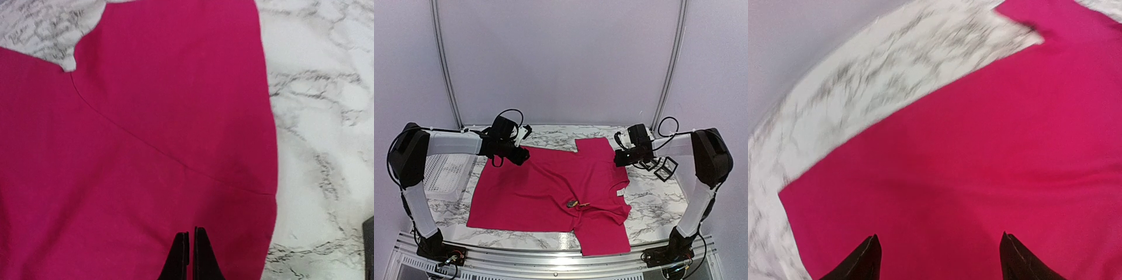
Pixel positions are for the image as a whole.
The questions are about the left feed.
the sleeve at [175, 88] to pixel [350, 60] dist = 17 centimeters
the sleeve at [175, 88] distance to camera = 15 centimeters
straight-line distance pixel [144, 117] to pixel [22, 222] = 16 centimeters
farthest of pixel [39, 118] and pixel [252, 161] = Pixel [39, 118]
